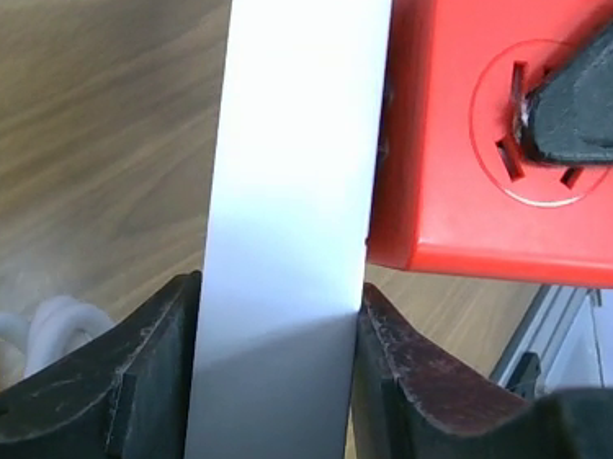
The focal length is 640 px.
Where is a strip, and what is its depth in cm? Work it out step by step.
Location: (295, 169)
Edge pixels: (217, 151), (373, 167)
Apparent size = sqrt((373 - 217)^2 + (167 - 151)^2) = 157 px
Actual size: about 2.8 cm
Distance = focal length * actual size / apparent size = 640 * 2.8 / 157 = 11.4 cm
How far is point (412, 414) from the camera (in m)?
0.072
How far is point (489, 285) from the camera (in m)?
0.505
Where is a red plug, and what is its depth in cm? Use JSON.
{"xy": [465, 206], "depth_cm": 11.2}
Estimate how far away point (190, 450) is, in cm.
11.6
